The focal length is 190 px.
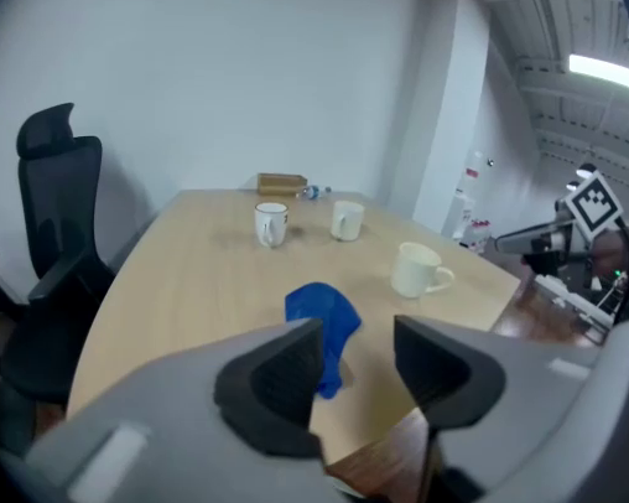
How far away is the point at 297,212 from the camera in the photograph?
2.272 feet

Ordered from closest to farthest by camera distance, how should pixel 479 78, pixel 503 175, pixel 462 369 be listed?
1. pixel 462 369
2. pixel 479 78
3. pixel 503 175

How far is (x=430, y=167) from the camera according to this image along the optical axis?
0.939 m

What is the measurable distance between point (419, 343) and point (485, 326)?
1.146ft

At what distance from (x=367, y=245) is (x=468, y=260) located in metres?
0.355

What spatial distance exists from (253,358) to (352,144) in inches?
44.41

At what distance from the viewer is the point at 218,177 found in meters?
0.828

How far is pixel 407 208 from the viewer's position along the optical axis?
1.120m

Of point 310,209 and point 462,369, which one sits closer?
point 462,369

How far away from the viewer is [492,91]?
1.007 m

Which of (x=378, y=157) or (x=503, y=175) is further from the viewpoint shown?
(x=503, y=175)

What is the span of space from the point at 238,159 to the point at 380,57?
3.276ft

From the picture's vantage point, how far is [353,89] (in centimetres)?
77.3

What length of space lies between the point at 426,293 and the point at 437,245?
0.989 feet

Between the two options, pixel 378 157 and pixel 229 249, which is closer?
pixel 229 249

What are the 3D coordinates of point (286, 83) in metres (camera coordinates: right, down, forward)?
(-0.166, -0.778, 0.680)

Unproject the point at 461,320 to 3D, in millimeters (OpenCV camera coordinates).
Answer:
(278, 145, 290)

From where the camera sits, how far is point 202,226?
1.672ft

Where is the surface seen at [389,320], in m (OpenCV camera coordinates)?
(0.125, 0.122, 0.299)

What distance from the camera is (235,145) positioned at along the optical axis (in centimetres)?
77.6

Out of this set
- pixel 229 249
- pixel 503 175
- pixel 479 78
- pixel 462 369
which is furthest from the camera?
pixel 503 175

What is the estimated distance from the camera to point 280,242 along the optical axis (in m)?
0.474

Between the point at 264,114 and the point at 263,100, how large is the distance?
2.53 inches
